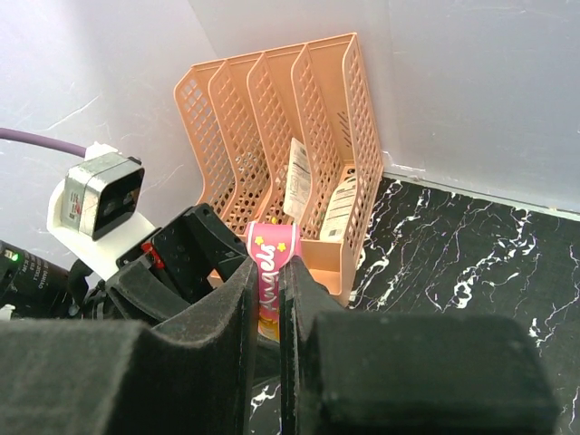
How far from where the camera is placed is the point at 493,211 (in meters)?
0.572

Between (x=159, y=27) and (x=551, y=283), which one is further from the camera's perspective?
(x=159, y=27)

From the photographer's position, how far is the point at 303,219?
0.587 metres

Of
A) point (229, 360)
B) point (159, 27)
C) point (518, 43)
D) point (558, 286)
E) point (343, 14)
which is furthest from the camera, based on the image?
point (159, 27)

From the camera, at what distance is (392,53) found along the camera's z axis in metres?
0.540

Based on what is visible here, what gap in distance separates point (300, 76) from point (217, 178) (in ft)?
0.955

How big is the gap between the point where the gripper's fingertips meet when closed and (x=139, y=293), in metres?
0.091

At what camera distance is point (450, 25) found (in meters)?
0.463

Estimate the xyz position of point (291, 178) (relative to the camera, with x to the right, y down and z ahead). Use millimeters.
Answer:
(1, -80, 665)

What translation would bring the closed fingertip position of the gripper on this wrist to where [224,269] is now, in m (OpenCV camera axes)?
(-0.039, 0.018, 0.104)

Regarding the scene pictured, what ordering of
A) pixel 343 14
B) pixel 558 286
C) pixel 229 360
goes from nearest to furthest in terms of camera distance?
pixel 229 360 < pixel 558 286 < pixel 343 14

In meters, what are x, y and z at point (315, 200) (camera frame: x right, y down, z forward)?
(0.045, -0.036, 0.632)

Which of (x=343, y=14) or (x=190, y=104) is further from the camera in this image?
(x=190, y=104)

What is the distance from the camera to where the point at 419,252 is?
22.54 inches

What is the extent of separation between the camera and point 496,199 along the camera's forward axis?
585 millimetres

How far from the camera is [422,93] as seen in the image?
56.0 centimetres

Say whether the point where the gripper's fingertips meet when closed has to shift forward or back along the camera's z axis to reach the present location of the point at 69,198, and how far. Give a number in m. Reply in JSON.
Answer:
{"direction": "forward", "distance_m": 0.050}

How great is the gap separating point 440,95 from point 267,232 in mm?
520

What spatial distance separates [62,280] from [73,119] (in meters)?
0.475

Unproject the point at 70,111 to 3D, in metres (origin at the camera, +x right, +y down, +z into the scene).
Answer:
(-0.373, -0.184, 0.597)

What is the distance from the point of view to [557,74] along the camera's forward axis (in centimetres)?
43.0

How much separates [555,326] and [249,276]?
0.487 m

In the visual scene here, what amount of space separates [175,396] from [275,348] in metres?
0.171

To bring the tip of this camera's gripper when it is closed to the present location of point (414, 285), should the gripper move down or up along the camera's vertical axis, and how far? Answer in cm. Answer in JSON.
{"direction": "down", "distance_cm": 8.2}

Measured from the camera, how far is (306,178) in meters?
0.686

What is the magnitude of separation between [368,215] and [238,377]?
0.591m

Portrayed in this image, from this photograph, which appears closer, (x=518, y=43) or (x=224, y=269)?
(x=224, y=269)
